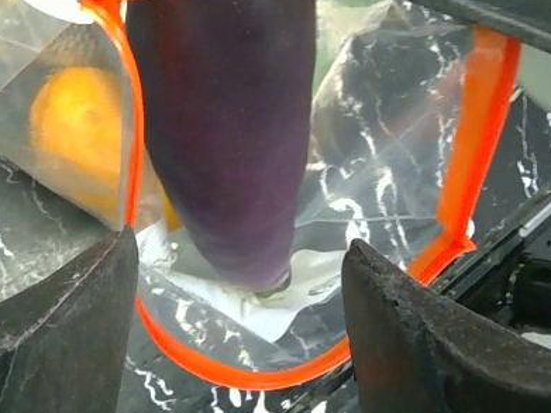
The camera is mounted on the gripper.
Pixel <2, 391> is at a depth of 3 inches.
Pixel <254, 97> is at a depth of 5 inches.
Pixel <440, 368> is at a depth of 3 inches.
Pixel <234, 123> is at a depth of 5 inches.
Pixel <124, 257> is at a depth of 5 inches.
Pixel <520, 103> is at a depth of 22 inches.
